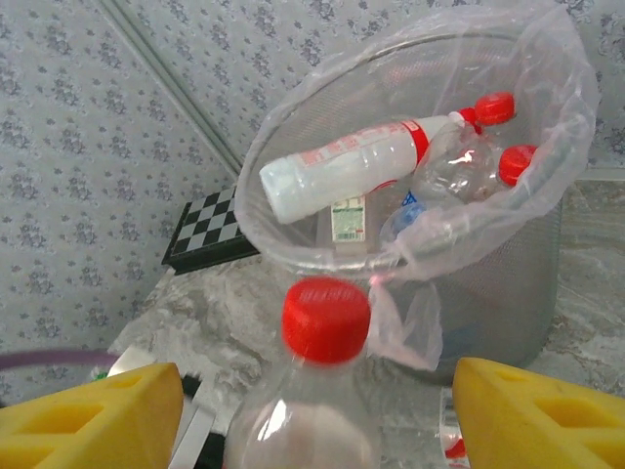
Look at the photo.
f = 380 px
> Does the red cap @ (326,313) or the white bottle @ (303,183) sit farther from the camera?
the white bottle
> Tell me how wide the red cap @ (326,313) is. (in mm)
28 mm
